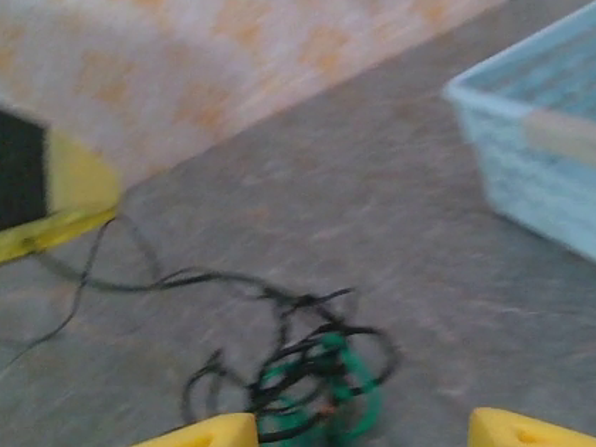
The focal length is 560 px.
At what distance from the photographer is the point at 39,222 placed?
0.217 meters

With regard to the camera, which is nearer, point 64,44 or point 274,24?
point 64,44

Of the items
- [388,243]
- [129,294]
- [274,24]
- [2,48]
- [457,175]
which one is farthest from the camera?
[274,24]

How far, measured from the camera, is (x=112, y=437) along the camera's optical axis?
289 mm

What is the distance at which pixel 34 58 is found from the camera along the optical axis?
0.522 m

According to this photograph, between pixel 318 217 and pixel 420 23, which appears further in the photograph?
pixel 420 23

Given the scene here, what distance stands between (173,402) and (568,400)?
19.1 cm

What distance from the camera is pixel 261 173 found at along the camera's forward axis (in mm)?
475

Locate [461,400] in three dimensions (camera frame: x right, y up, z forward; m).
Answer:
(0.069, -0.075, 0.226)

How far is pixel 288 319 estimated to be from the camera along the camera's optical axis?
308 mm

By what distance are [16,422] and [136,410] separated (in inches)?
3.20

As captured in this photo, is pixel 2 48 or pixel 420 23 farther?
pixel 420 23

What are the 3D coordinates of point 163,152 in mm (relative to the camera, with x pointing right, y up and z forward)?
(-137, 73, 592)

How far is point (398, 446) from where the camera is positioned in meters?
0.222

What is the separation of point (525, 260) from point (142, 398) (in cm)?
21.6

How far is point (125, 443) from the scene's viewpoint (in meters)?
0.282

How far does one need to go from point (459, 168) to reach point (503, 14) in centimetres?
31.0

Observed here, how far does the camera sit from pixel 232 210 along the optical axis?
0.441 metres

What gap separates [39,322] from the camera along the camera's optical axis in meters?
0.409

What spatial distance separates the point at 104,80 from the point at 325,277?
339mm

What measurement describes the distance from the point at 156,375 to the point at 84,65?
0.341 metres

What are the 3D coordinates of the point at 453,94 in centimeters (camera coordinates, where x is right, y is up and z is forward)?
(7.8, 6.5, 27.1)

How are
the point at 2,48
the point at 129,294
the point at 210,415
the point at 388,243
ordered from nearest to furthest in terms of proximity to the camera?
the point at 210,415, the point at 388,243, the point at 129,294, the point at 2,48
